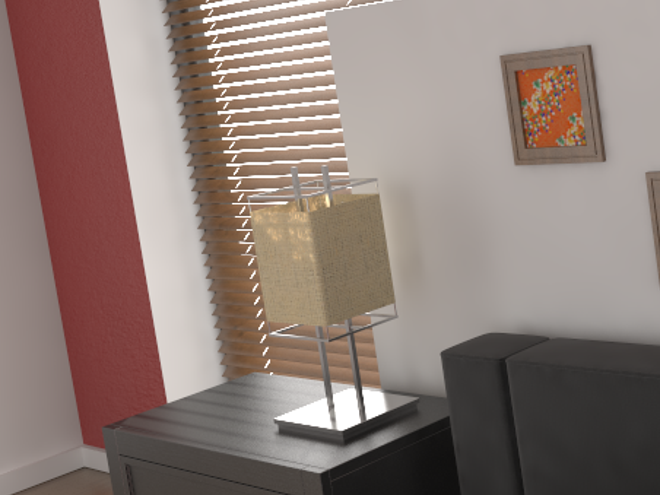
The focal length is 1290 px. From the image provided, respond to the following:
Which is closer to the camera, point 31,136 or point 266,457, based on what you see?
point 266,457

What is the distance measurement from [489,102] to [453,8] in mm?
190

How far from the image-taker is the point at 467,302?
2.50 m

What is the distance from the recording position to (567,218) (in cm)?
226

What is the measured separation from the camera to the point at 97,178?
3631 mm

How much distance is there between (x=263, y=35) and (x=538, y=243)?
116cm

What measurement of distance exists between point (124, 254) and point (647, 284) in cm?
181

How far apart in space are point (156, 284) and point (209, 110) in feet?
1.63

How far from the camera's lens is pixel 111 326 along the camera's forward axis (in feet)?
12.3

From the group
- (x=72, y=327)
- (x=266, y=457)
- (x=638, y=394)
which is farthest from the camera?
(x=72, y=327)

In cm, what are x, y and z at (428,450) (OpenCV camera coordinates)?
(18, 37, 239)

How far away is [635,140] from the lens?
6.94 ft

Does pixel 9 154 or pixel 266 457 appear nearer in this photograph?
pixel 266 457

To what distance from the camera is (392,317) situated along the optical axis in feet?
8.08

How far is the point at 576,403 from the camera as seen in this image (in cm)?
209

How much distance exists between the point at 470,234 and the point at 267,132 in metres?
0.98

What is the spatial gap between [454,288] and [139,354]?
1389 mm

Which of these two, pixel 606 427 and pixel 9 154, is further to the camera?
pixel 9 154

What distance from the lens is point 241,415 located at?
2661 mm

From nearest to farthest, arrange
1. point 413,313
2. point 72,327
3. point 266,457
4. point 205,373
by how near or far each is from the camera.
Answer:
point 266,457 < point 413,313 < point 205,373 < point 72,327

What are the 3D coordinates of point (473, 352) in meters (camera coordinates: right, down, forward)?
(0.25, 0.18, 2.26)

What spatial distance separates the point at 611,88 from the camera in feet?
6.98

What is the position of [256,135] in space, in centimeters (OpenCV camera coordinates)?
(-19, -29, 332)
